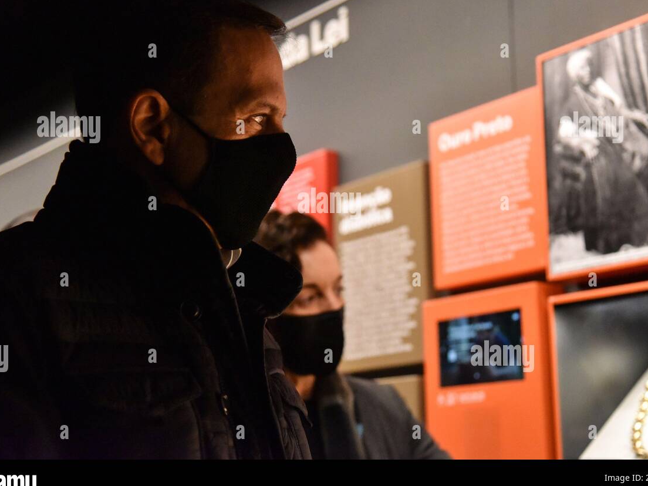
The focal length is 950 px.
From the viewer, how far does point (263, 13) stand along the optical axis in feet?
4.22

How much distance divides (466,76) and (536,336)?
2.90 ft

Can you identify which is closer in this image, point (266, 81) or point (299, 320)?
point (266, 81)

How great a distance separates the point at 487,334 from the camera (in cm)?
288

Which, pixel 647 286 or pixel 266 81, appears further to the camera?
pixel 647 286

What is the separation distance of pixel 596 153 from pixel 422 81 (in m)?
0.79

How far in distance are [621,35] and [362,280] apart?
1232 millimetres

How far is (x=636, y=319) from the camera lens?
243cm

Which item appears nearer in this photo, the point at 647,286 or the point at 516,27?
the point at 647,286

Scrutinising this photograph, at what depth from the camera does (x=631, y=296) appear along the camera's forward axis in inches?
96.6

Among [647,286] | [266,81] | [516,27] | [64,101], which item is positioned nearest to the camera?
[266,81]

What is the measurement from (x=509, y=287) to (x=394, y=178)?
650 millimetres

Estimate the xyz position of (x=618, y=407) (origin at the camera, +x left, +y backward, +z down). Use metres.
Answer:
(-0.75, -2.44, 0.42)

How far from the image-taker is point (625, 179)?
2486mm

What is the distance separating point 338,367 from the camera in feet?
10.4

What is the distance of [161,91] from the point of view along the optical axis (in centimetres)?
129

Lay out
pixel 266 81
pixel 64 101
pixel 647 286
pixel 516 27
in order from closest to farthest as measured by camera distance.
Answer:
pixel 266 81, pixel 64 101, pixel 647 286, pixel 516 27

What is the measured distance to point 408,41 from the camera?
3.21 m

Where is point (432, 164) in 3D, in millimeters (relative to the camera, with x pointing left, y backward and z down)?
(-357, -3126, -259)

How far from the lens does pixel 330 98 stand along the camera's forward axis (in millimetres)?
3299

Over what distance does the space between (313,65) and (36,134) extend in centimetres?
137

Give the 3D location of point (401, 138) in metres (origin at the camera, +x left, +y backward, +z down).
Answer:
(-0.27, -3.28, -0.36)

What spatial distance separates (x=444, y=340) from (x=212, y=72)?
6.21 ft
